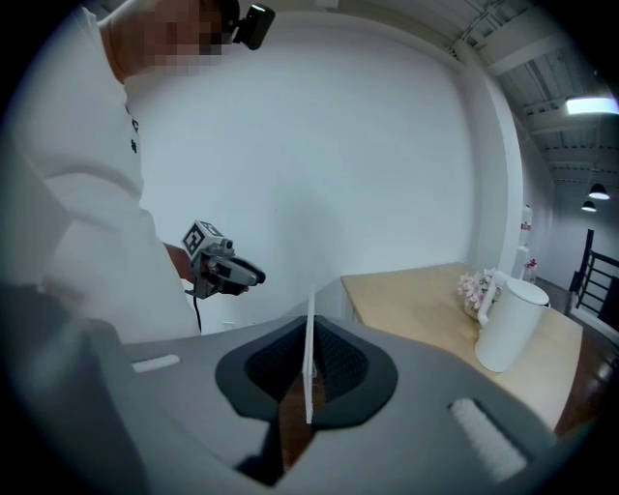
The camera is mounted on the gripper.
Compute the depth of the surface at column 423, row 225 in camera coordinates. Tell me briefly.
About 73.1 cm.
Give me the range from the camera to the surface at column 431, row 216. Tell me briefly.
Depth: 71.9 cm.
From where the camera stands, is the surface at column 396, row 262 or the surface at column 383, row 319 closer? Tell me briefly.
Going with the surface at column 383, row 319.
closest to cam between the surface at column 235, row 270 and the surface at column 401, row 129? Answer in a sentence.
The nearer one is the surface at column 235, row 270.
